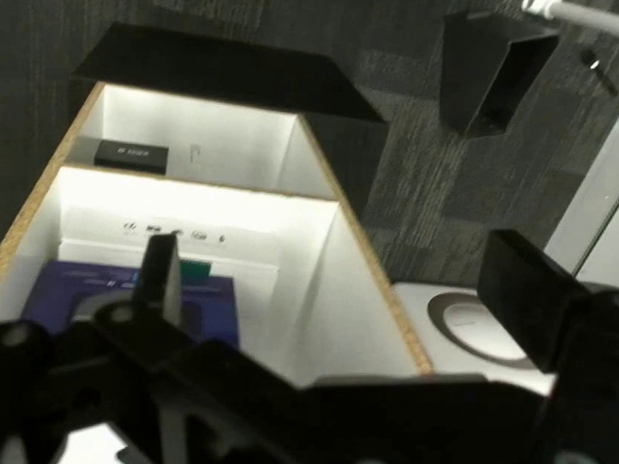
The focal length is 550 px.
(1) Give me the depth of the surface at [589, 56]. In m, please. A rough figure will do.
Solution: 1.73 meters
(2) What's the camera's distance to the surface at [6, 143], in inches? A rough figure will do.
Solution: 61 inches
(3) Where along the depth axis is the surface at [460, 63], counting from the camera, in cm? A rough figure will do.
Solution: 161 centimeters
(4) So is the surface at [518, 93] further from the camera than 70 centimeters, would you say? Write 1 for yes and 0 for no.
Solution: 1
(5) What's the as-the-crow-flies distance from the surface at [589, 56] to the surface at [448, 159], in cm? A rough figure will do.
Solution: 48 centimeters
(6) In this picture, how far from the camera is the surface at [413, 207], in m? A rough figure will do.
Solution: 1.88 meters
